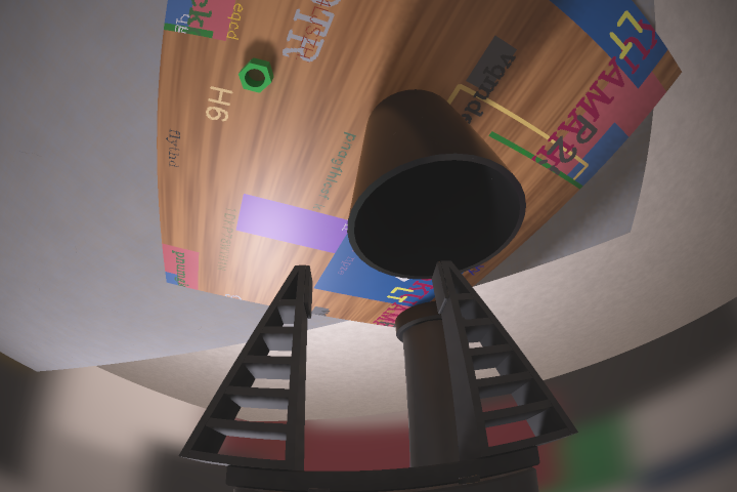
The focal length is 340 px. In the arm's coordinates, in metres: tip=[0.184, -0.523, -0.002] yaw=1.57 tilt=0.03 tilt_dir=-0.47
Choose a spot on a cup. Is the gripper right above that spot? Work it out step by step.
Cup: pixel (432, 194)
Where the gripper would land: (365, 166)
Gap right in the picture ≈ 0.043 m
Gap up in the picture ≈ -0.036 m
Picture right, in the arm's axes = (cos(yaw), sin(yaw)) = (cos(1.57), sin(1.57)) = (0.001, 1.000)
Picture up, in the arm's axes = (-sin(yaw), cos(yaw)) = (-1.000, 0.001)
Move = gap right × picture right + gap up × picture up = 0.043 × (0.001, 1.000) + (-0.036) × (-1.000, 0.001) = (0.036, 0.043) m
Target = tip + move = (0.184, -0.523) + (0.036, 0.043) = (0.220, -0.480) m
Length of the move = √(0.036² + 0.043²) = 0.056 m
Lined up (within 0.02 m)? 0.056 ≥ 0.02, so no
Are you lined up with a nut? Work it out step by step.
Nut: pixel (250, 81)
Where the gripper would land: (365, 166)
Gap right in the picture ≈ -0.060 m
Gap up in the picture ≈ 0.030 m
Picture right, in the arm's axes = (cos(yaw), sin(yaw)) = (cos(1.57), sin(1.57)) = (0.001, 1.000)
Picture up, in the arm's axes = (-sin(yaw), cos(yaw)) = (-1.000, 0.001)
Move = gap right × picture right + gap up × picture up = -0.060 × (0.001, 1.000) + 0.030 × (-1.000, 0.001) = (-0.030, -0.060) m
Target = tip + move = (0.184, -0.523) + (-0.030, -0.060) = (0.154, -0.583) m
Length of the move = √((-0.030)² + (-0.060)²) = 0.067 m
Lined up (within 0.02 m)? 0.067 ≥ 0.02, so no
